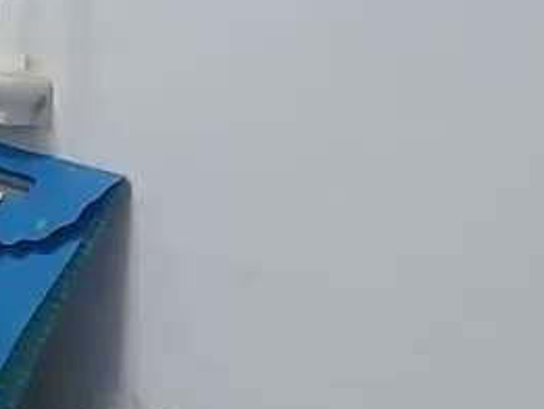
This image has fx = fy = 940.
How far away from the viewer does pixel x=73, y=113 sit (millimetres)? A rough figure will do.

601 mm

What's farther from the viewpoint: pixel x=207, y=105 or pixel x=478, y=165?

Pixel x=207, y=105

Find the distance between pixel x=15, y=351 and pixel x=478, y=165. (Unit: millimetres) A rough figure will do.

278 mm

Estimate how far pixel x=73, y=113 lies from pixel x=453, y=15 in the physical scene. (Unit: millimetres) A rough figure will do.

258 mm

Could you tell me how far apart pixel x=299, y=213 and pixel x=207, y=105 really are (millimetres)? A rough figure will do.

87 mm

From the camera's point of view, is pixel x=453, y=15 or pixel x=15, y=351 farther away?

Pixel x=15, y=351

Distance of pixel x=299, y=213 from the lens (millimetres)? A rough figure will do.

507 mm

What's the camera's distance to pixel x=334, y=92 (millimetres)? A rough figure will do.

492 mm

